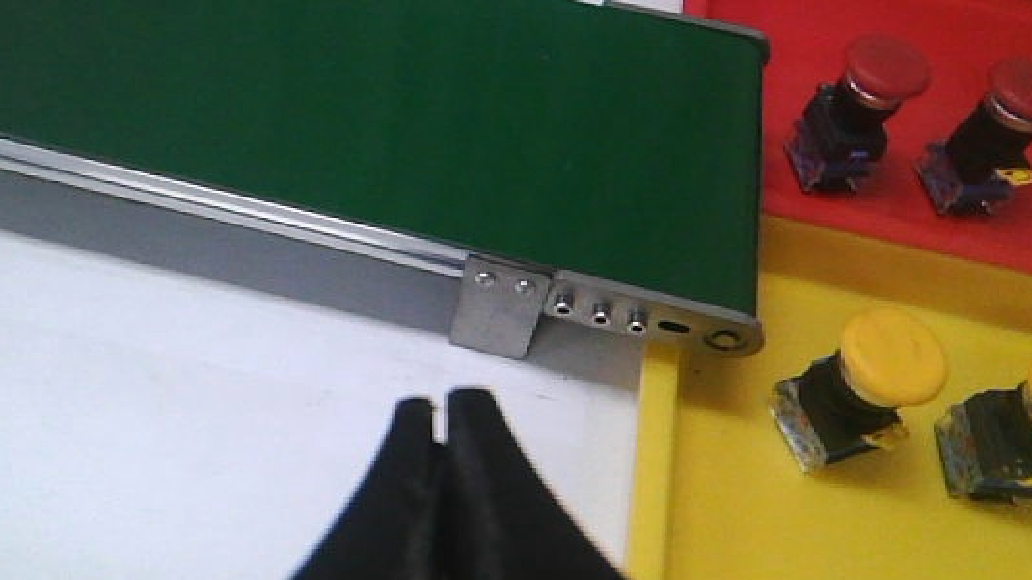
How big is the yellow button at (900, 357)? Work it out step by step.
Physical span ≈ 3.6 cm
Edge pixels: (841, 357), (944, 357)
Apparent span = 944 - 841 = 103 px
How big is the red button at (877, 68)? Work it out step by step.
Physical span ≈ 3.4 cm
Edge pixels: (847, 68), (928, 68)
Apparent span = 928 - 847 = 81 px
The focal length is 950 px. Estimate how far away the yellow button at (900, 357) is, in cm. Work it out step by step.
Depth = focal length · physical span / apparent span = 950 · 3.6 / 103 = 33.2 cm
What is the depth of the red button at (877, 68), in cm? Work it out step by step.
Depth = focal length · physical span / apparent span = 950 · 3.4 / 81 = 39.9 cm
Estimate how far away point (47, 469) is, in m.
0.361
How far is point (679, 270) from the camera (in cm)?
35.8
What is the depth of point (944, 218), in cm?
46.7
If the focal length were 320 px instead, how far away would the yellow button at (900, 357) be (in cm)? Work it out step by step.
Depth = focal length · physical span / apparent span = 320 · 3.6 / 103 = 11.2 cm
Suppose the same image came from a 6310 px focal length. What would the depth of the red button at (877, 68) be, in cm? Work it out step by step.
Depth = focal length · physical span / apparent span = 6310 · 3.4 / 81 = 264.9 cm
